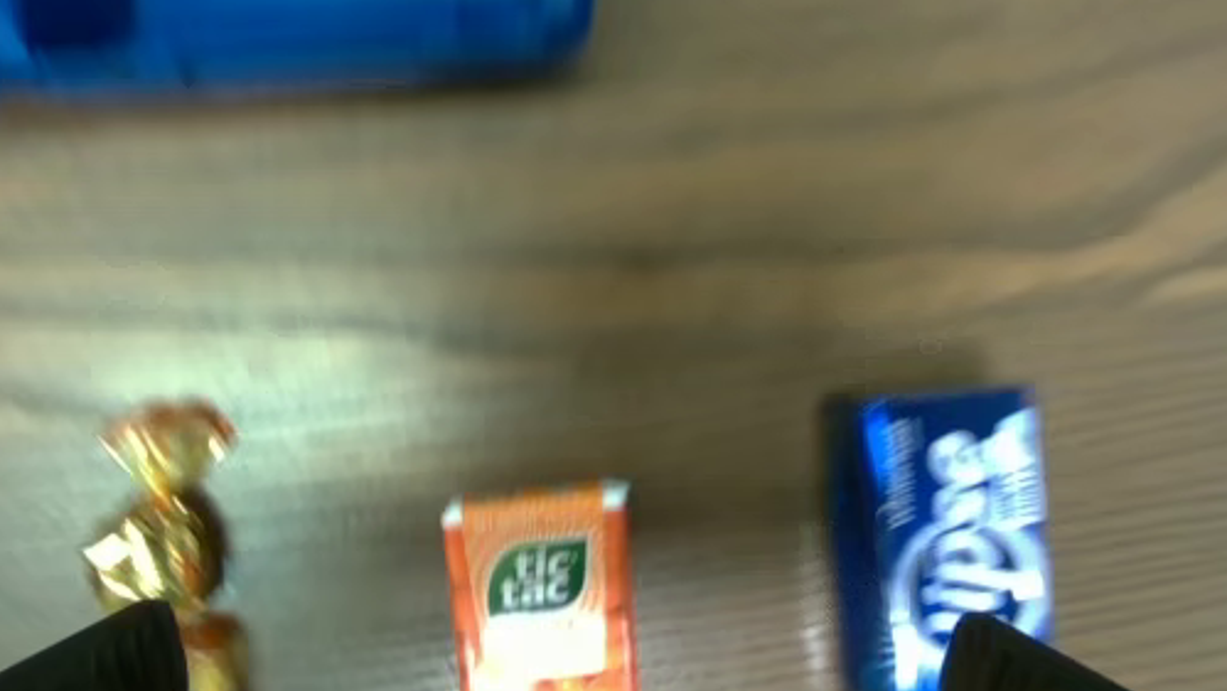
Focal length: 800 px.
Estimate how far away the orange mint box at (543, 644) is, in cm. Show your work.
Real size ≈ 3.5 cm
Edges: (461, 653), (632, 635)
Apparent size = √((632 − 461)² + (653 − 635)²) = 172 px
Distance = focal length × real size / apparent size = 800 × 3.5 / 172 = 16.3 cm
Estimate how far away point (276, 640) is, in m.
0.171
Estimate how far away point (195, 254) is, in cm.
17.0
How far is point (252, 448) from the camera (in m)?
0.171
